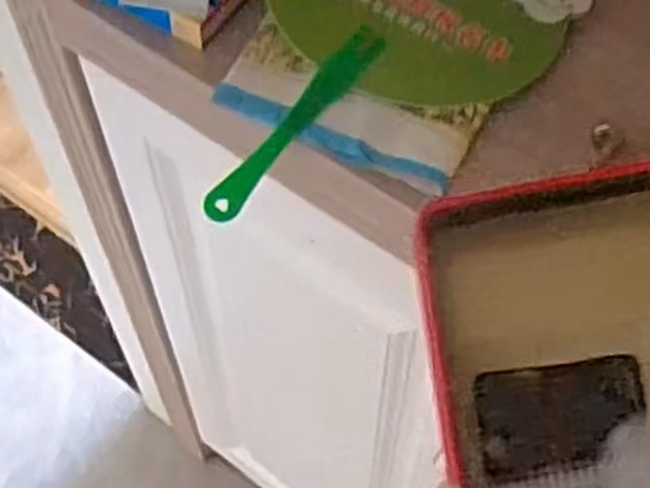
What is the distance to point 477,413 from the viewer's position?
247 millimetres

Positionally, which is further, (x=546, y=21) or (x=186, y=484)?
(x=186, y=484)

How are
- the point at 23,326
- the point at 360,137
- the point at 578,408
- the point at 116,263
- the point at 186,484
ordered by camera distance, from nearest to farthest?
1. the point at 578,408
2. the point at 360,137
3. the point at 116,263
4. the point at 186,484
5. the point at 23,326

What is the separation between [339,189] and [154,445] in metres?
0.94

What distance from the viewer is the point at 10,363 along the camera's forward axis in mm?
1479

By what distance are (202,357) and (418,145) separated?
578mm

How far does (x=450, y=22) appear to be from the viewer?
1.852ft

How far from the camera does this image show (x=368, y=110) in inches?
20.87

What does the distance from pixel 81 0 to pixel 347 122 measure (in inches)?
7.61

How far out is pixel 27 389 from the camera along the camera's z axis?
4.769ft

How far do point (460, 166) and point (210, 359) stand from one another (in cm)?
58.0

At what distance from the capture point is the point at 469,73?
55.0 cm

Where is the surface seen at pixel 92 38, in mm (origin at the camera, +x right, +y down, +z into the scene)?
(-154, -136, 626)

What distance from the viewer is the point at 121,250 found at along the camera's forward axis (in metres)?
0.92

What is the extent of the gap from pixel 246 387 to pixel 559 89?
599mm

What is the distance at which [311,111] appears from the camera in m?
0.53

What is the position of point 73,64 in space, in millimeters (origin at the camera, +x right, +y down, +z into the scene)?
(-180, -128, 674)

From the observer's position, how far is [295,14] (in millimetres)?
569

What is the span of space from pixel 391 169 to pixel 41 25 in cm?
29.3

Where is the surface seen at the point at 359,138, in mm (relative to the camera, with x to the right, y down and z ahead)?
(19, -59, 523)

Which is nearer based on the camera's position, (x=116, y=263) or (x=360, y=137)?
(x=360, y=137)

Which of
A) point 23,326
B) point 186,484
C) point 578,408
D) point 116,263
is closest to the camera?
point 578,408

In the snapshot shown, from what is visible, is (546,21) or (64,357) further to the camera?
(64,357)
